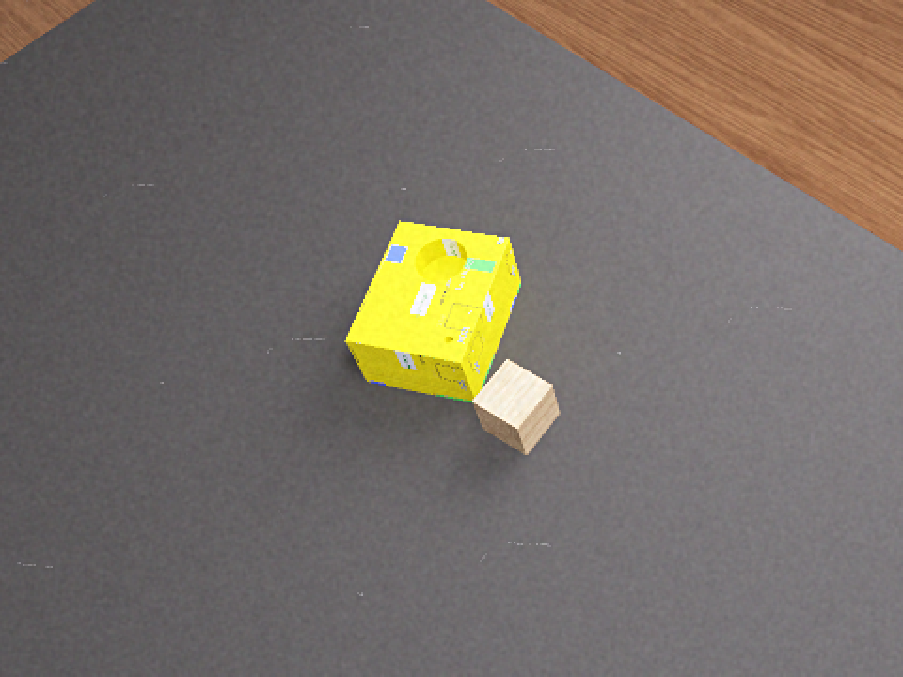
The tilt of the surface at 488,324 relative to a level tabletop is 90°.
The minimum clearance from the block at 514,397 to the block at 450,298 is 1.5cm.
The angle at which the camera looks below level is 55°.
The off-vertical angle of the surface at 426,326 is 90°.
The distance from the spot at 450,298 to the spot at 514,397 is 7.9cm.
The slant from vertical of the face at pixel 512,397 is 90°.
